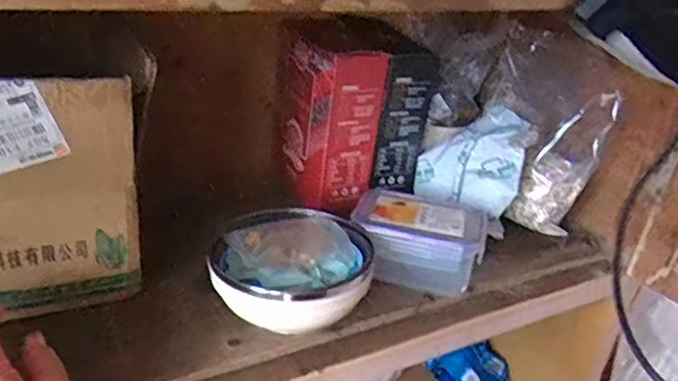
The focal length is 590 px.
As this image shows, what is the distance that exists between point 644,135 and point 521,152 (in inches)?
5.38

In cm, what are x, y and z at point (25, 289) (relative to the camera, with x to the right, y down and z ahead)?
(-25.0, 7.9, 47.1)

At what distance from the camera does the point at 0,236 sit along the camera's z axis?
17.59 inches

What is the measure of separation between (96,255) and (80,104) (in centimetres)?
14.0

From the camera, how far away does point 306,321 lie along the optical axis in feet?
1.545

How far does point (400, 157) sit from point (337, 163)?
0.086 meters

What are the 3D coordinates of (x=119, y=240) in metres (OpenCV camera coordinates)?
(-0.183, 0.041, 0.490)

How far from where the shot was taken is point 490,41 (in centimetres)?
71.1

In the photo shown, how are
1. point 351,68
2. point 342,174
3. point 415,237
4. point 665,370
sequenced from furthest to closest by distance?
point 665,370
point 342,174
point 351,68
point 415,237

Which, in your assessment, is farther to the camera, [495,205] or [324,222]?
[495,205]

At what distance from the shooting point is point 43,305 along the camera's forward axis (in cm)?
48.6

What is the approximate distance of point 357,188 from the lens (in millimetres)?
701

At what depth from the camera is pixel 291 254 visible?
489 mm

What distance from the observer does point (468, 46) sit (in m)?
0.718

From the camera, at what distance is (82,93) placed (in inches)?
15.95

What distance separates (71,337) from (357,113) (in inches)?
14.05

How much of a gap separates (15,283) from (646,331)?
1.369 meters

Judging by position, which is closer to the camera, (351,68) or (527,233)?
(351,68)

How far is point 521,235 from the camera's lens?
26.97 inches

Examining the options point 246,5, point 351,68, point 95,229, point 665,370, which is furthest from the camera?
point 665,370

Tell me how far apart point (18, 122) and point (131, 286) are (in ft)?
0.593

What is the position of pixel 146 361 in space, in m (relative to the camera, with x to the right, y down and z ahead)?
(-0.153, 0.135, 0.467)
